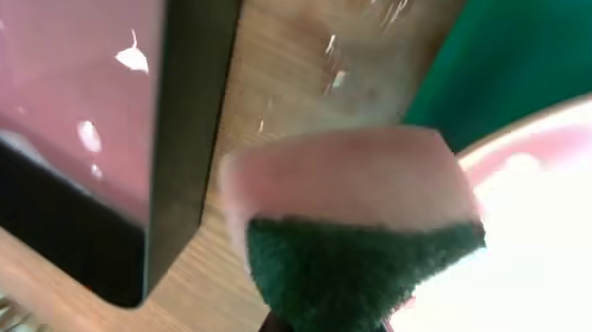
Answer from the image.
Question: Distance from the sponge seen at (344, 217) to the surface at (315, 112)? Use inches.
Answer: 2.7 inches

Question: What is the distance between the camera and the surface at (584, 1)? Use inches.
Answer: 3.4 inches

Question: Determine whether the sponge seen at (344, 217) is located at a distance greater than 6.5 inches from the camera.
Answer: no

Question: Depth to the surface at (315, 112), please. Use inches.
Answer: 5.4 inches

Question: What's the length of the vector from the surface at (359, 183) to the surface at (584, 1)? Use inches.
Answer: 2.8 inches

Question: what's the real distance the surface at (142, 32) to the surface at (138, 151)
Use inches.
Answer: 2.3 inches

Question: Which of these is closer to the viewer: the surface at (142, 32) or the surface at (359, 183)?
Answer: the surface at (359, 183)

Question: From the camera, how far is the surface at (138, 151)? Use inches.
Answer: 7.3 inches

